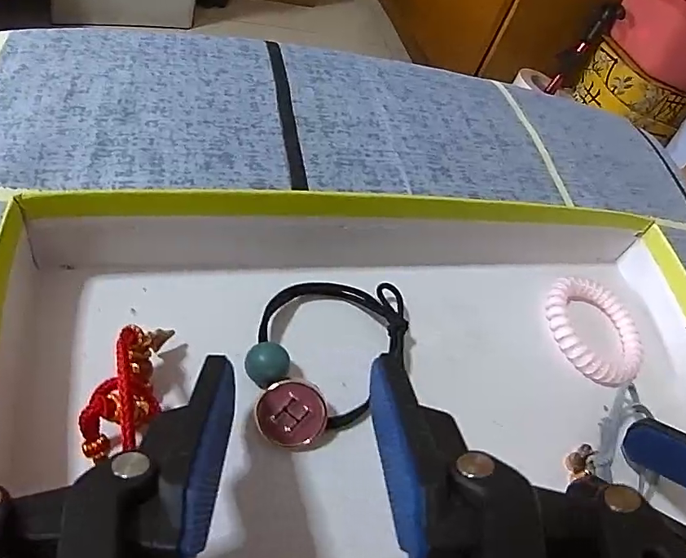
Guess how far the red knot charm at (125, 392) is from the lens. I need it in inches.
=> 4 inches
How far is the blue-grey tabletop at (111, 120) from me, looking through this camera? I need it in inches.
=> 8 inches
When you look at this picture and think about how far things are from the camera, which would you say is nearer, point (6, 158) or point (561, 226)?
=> point (6, 158)
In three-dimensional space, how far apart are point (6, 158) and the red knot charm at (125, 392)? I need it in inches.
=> 5 inches
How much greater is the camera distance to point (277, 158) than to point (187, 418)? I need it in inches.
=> 5 inches
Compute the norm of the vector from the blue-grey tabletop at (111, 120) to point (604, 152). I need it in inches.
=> 12 inches
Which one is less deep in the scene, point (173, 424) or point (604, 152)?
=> point (173, 424)
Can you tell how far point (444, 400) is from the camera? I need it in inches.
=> 6 inches
